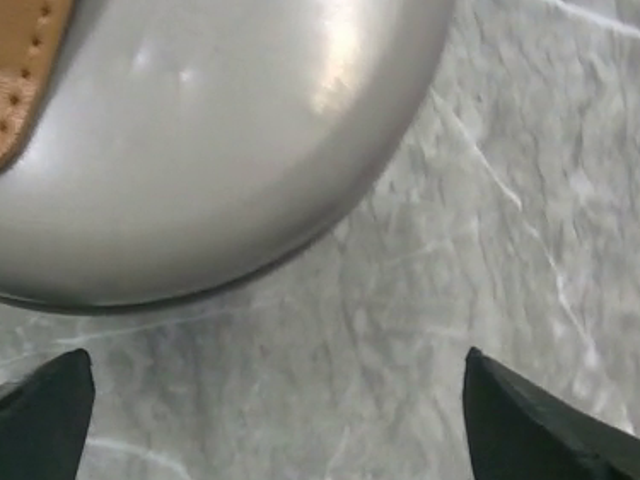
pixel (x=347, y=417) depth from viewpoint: 10.3 inches.
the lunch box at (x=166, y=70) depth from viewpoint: 3.4 inches.
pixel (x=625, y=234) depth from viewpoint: 11.3 inches.
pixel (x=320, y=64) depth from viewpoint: 3.5 inches.
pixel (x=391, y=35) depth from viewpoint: 3.7 inches.
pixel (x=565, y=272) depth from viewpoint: 11.1 inches.
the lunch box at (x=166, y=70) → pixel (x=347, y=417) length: 7.9 inches.
